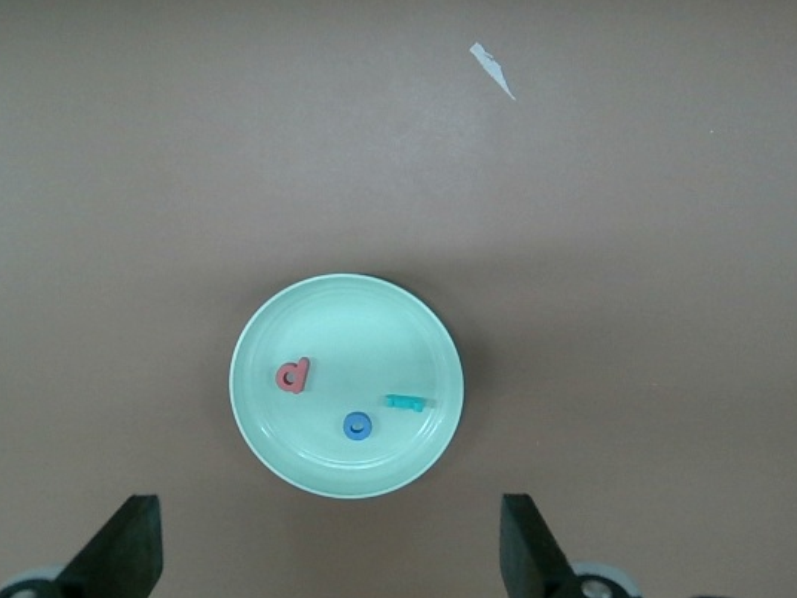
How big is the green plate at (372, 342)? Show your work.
True size ≈ 19.7 cm
Edges: (242, 333), (451, 438)
Size in pixels = √((451 - 242)² + (438 - 333)²) = 234 px
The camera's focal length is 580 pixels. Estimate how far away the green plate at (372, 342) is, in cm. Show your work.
Depth = focal length × true size / size in pixels = 580 × 19.7 / 234 = 48.8 cm
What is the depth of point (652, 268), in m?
0.478
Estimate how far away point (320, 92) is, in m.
0.472
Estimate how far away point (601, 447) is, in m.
0.505
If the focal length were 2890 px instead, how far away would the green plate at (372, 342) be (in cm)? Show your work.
Depth = focal length × true size / size in pixels = 2890 × 19.7 / 234 = 243.3 cm
